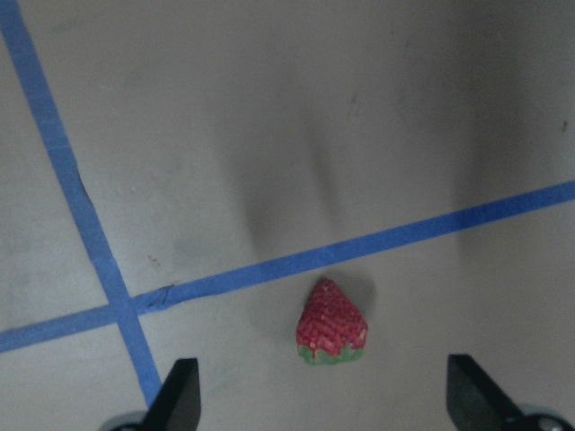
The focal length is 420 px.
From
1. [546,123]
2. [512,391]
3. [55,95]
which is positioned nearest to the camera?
[55,95]

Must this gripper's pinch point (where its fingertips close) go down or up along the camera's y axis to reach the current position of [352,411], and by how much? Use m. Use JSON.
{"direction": "down", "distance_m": 0.046}

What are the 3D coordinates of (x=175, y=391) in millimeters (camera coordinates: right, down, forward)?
(-33, 51, 123)

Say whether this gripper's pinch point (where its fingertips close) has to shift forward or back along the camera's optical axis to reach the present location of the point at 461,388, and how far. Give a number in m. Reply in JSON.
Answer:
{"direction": "back", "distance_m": 0.027}

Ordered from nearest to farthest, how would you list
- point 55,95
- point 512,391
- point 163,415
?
point 163,415
point 55,95
point 512,391

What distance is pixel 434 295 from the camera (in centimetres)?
21.0

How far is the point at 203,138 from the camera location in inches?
7.00

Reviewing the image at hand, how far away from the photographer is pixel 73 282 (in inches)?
7.39

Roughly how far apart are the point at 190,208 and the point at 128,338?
2.77 inches

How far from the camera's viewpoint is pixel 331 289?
0.623 feet

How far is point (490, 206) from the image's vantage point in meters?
0.200

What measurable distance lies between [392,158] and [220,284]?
0.098 m

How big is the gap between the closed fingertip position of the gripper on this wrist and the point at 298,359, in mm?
53

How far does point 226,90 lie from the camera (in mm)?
174

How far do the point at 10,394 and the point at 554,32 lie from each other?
30.0 cm

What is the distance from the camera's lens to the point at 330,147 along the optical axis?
0.606 feet

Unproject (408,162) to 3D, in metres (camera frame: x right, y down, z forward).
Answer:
(0.054, -0.025, 0.190)

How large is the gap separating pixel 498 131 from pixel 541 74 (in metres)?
0.031

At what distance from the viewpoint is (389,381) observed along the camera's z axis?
220 mm

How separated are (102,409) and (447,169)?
203 millimetres

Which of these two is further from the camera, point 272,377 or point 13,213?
point 272,377

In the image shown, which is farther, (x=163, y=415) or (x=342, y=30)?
(x=342, y=30)

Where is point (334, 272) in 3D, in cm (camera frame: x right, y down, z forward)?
(2.2, 2.7, 20.1)

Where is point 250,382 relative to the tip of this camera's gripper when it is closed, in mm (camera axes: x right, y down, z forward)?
(-32, 26, 51)

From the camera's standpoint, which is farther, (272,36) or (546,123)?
(546,123)

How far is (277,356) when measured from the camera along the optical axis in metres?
0.209

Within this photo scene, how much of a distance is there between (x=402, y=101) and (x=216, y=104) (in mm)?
80
